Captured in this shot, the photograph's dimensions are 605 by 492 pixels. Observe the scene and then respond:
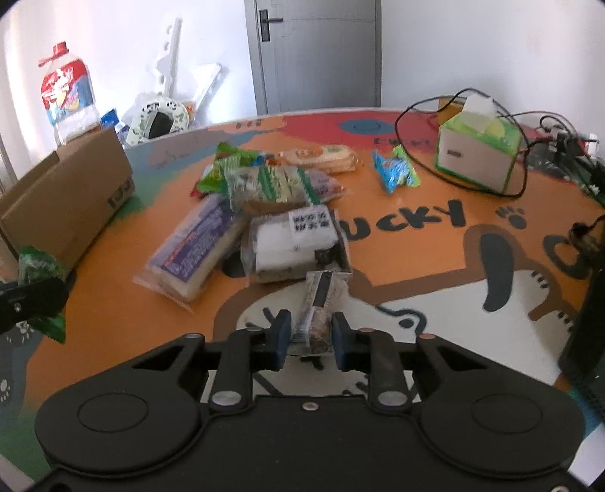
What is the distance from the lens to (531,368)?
0.431ft

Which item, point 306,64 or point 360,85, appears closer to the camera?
point 306,64

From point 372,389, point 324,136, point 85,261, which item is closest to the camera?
point 372,389

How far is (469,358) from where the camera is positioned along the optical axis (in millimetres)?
70

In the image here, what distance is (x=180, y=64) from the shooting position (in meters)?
1.429

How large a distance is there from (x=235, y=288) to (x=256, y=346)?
11.5 centimetres

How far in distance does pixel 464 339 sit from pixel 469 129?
24.0 centimetres

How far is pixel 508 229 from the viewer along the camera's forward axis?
0.232m

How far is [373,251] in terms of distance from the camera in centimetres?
22.2

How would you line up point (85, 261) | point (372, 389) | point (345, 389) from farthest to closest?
point (85, 261)
point (345, 389)
point (372, 389)

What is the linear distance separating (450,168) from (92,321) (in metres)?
0.408

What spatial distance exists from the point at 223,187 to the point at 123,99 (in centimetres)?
205.4

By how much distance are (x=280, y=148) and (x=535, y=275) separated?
35.6 cm

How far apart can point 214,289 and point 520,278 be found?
0.813ft

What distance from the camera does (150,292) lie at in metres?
0.201

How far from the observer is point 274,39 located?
1435mm

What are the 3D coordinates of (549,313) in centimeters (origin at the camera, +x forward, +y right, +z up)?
(15.8, 18.7, -5.1)

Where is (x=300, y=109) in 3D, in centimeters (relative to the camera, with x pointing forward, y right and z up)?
(180.4, -7.7, 97.7)

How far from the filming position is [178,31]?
126.3 centimetres

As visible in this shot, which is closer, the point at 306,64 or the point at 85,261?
the point at 85,261

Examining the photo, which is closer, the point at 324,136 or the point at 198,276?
the point at 198,276

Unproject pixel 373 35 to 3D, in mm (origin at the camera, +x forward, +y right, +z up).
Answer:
(1468, 417, 1439)

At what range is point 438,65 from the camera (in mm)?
977
